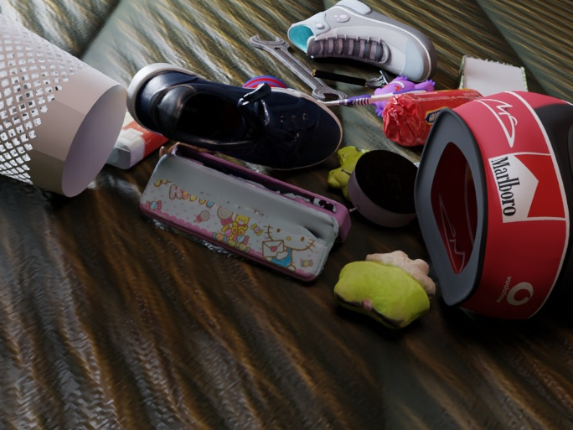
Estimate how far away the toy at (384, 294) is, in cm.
76.0
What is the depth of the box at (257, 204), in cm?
82.7
